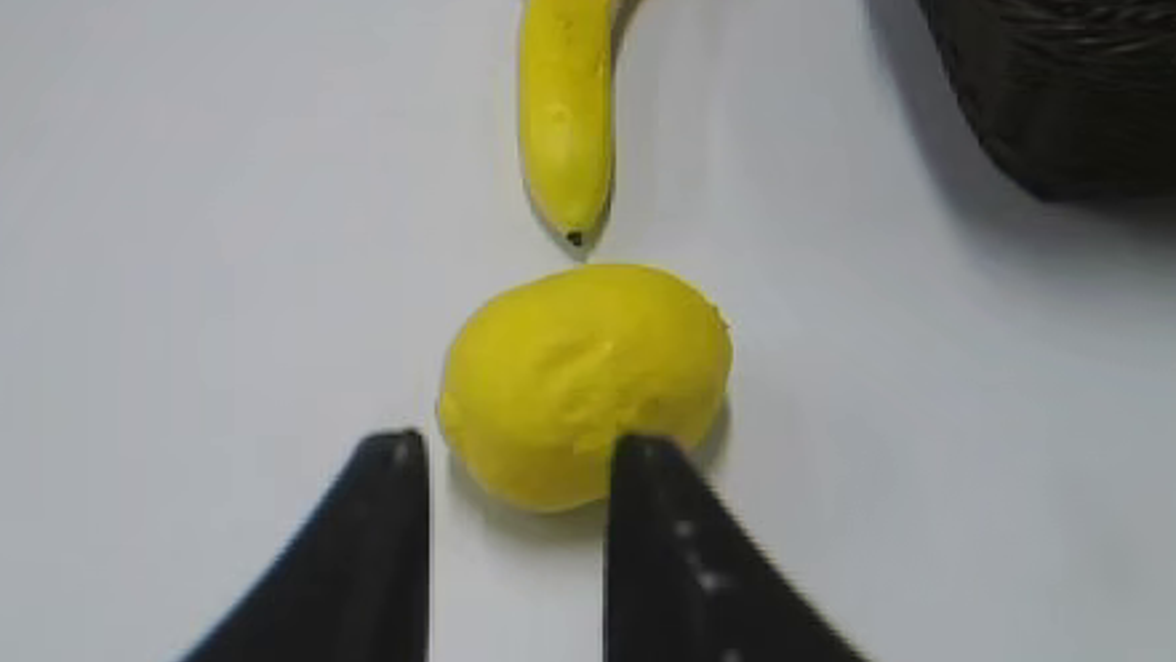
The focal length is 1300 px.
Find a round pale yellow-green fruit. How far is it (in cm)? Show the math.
Pixel: (588, 385)
Opposite edges: (452, 453), (713, 308)
Size in the image = sqrt((713 - 452)^2 + (453 - 308)^2) = 299 px
Actual size: about 8.4 cm
Distance = focal length * actual size / size in the image = 1300 * 8.4 / 299 = 36.5 cm
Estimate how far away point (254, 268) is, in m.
0.442
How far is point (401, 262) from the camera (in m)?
0.442
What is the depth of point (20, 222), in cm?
45.9
